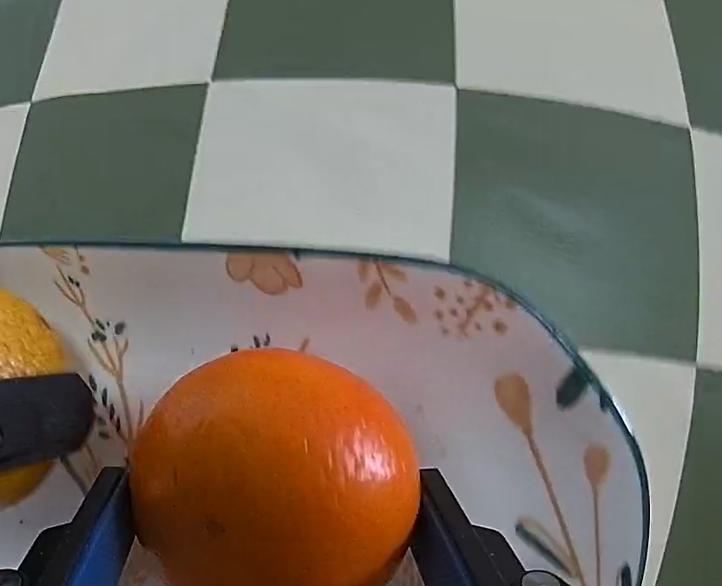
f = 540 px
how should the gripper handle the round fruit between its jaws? hold it evenly from both sides with a gentle but steady squeeze so it doesn't bruise or slip, then lift it slowly.
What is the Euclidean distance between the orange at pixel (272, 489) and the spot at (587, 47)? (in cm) 16.3 cm.
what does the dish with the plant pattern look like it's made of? it looks like glazed ceramic, though it could be something similar like enamel.
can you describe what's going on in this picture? a shiny orange fruit sits between two dark gripper jaws over a pale dish with a botanical pattern. part of a yellow fruit shows at the left edge, with a dark piece in front of it. the dish is on a green and off-white checked surface.
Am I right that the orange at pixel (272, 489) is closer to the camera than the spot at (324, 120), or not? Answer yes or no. Yes.
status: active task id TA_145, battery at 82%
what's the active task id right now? the active task id is TA_145.
